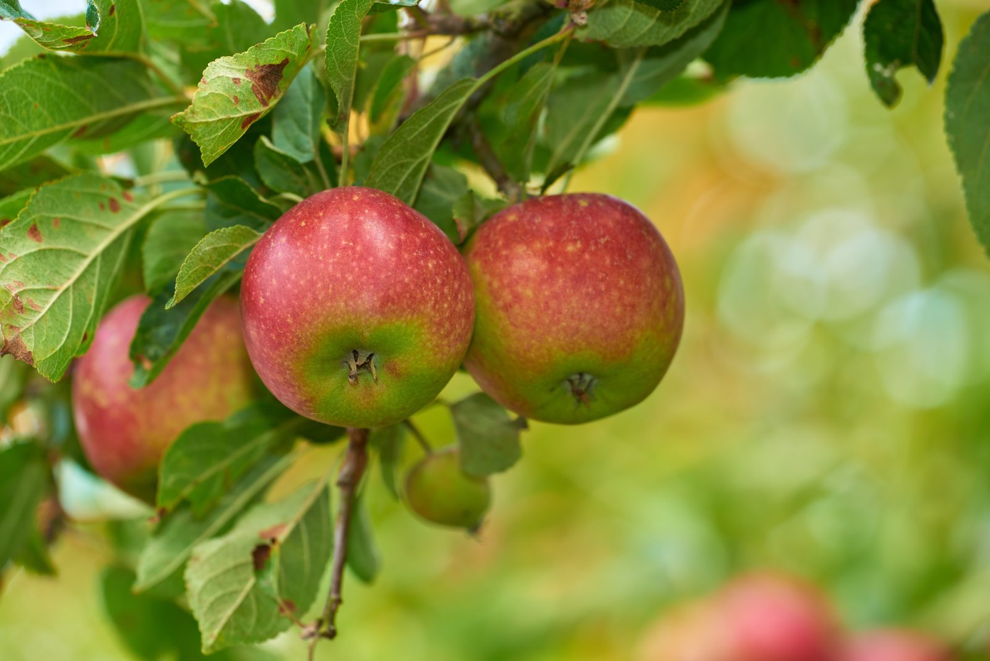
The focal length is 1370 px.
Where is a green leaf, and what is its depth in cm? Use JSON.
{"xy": [260, 569], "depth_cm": 48.4}
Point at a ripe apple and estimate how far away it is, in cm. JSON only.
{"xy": [356, 309], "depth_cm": 39.8}
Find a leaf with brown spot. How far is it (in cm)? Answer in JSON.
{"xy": [247, 109], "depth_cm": 40.8}
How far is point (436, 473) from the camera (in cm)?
53.7
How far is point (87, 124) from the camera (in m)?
0.490
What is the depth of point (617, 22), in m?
0.444
